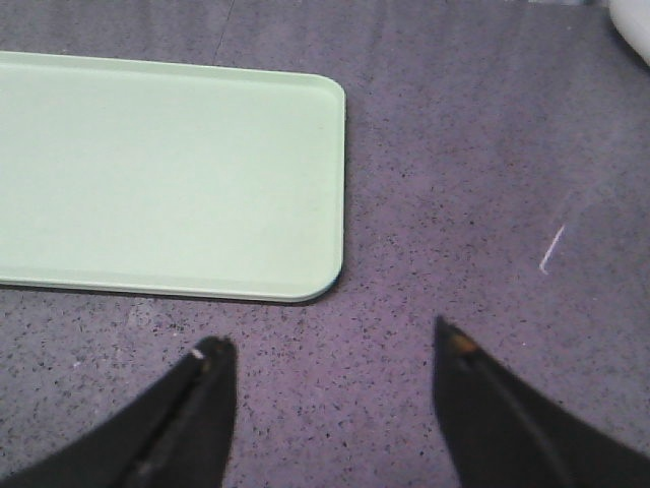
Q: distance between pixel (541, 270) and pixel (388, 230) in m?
roughly 0.111 m
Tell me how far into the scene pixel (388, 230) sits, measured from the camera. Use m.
roughly 0.375 m
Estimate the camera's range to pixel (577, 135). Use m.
roughly 0.469 m
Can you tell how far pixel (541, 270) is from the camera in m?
roughly 0.357 m
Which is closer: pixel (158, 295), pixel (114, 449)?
pixel (114, 449)
